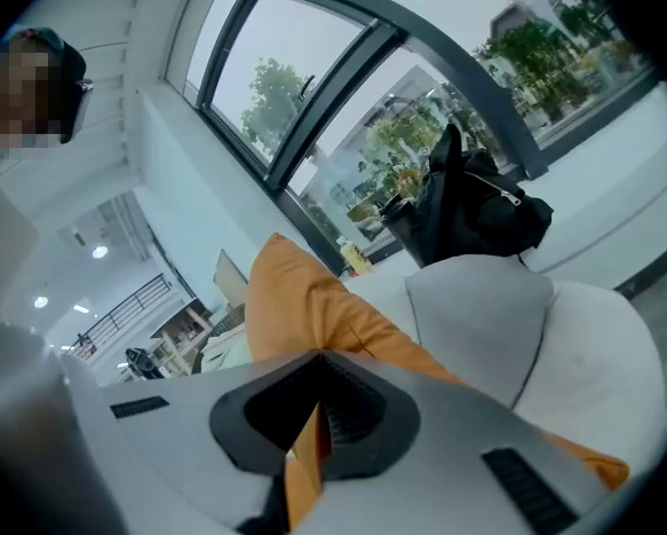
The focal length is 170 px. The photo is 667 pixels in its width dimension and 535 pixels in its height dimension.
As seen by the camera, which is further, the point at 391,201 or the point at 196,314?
the point at 196,314

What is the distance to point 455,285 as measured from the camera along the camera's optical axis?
0.847 feet

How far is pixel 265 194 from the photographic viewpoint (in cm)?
82.6

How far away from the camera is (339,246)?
983 millimetres

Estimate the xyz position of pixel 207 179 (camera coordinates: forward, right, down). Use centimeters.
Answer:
(64.1, -59.3, -41.8)

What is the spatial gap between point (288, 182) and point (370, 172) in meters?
0.46

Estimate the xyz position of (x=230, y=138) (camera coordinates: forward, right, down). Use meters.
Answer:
(0.744, -0.582, -0.744)

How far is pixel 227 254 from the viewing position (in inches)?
35.52

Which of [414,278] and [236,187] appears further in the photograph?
[236,187]

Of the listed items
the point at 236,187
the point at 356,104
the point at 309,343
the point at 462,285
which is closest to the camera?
the point at 309,343

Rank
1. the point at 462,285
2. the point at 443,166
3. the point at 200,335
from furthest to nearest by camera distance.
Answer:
the point at 200,335
the point at 443,166
the point at 462,285

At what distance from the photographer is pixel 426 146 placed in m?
0.53

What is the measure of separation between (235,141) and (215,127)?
8.41 inches

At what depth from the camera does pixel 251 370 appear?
0.246ft

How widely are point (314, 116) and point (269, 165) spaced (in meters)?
0.34

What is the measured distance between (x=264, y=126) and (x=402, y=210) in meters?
0.83

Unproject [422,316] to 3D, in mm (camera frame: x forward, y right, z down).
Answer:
(307, 171, 94)

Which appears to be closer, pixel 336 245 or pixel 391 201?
pixel 391 201

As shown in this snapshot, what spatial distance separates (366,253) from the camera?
84.1 cm

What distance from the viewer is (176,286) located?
4498 millimetres

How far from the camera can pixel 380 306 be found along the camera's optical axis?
1.188ft

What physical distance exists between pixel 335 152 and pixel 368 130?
0.593 ft

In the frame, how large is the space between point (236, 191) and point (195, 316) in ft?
4.49
